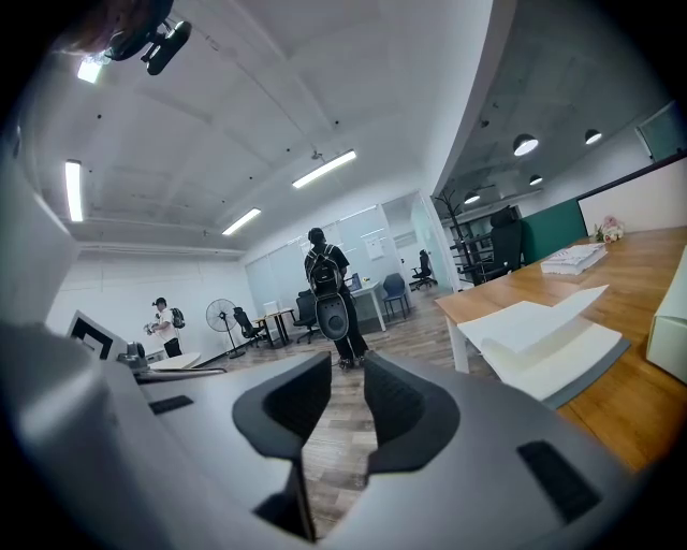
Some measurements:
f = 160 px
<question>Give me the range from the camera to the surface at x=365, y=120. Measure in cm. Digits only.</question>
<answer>210.6</answer>
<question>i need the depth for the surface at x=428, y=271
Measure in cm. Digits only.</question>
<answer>447.4</answer>
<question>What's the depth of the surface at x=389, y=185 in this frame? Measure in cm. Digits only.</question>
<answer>310.2</answer>
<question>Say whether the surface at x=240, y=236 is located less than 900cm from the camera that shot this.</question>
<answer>yes</answer>
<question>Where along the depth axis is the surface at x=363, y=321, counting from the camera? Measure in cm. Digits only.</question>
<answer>329.4</answer>
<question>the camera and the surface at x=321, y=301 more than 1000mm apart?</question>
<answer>yes</answer>
